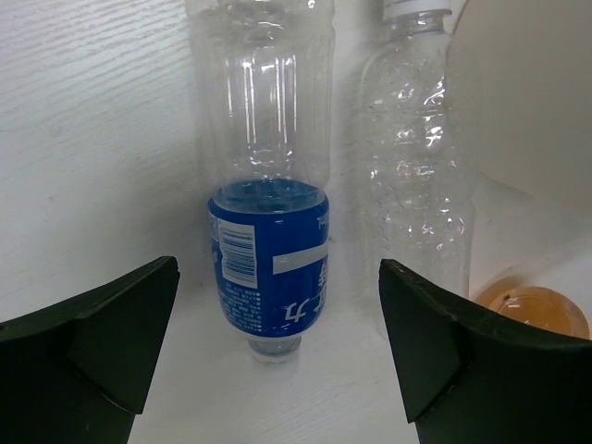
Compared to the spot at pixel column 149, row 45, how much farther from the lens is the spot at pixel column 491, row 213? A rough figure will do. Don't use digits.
nine centimetres

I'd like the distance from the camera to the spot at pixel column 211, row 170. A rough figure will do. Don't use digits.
twenty-one centimetres

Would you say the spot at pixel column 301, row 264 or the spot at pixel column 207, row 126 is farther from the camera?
the spot at pixel column 207, row 126

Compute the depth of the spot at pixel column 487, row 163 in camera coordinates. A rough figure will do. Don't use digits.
twenty-two centimetres

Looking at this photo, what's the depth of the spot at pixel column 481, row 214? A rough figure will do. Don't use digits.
twenty-seven centimetres

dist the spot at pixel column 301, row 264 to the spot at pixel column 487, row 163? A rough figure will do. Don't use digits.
fourteen centimetres

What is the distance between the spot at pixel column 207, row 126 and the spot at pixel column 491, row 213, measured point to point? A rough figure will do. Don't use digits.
twenty-two centimetres

